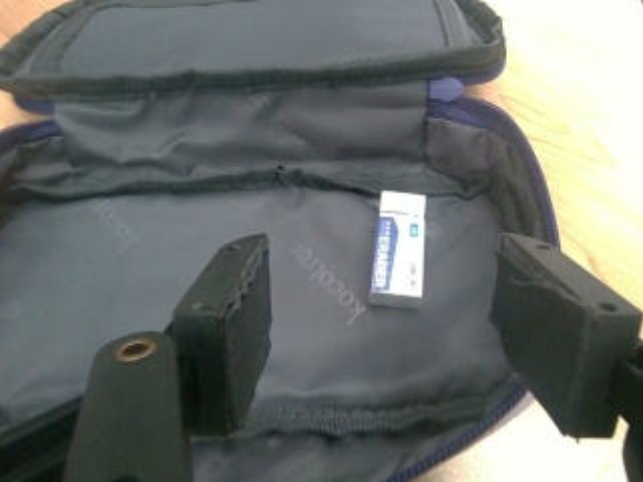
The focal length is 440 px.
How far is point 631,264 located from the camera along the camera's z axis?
0.17 m

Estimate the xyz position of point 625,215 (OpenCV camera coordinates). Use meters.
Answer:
(0.128, -0.011, 0.176)

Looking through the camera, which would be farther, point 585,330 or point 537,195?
point 537,195

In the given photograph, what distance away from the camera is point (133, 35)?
0.682 feet

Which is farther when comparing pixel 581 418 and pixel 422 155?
pixel 422 155

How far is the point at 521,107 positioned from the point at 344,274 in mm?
126

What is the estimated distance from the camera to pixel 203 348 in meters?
0.07

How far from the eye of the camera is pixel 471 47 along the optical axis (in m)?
0.17

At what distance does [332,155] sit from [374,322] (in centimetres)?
7.5

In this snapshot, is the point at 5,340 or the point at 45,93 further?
the point at 45,93

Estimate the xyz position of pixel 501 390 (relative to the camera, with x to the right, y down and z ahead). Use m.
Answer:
(0.040, 0.033, 0.094)

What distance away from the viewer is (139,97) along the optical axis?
0.597 feet

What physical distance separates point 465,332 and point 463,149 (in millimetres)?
73

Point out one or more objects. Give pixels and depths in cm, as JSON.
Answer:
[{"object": "small white eraser", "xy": [398, 248], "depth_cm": 15.3}]

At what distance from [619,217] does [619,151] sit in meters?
0.04

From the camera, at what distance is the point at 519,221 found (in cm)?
15.7

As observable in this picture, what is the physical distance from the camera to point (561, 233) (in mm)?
173

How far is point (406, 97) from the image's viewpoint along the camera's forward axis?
0.562 ft
